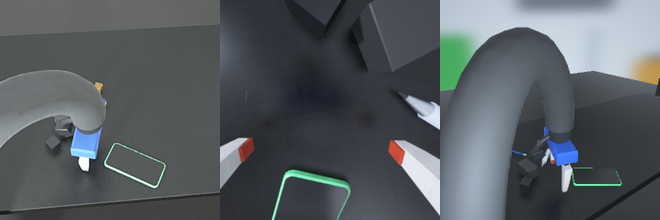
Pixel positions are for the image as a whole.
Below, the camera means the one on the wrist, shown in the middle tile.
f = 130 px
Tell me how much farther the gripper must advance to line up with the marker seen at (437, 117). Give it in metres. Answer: 0.011 metres
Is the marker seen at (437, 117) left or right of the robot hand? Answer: Right
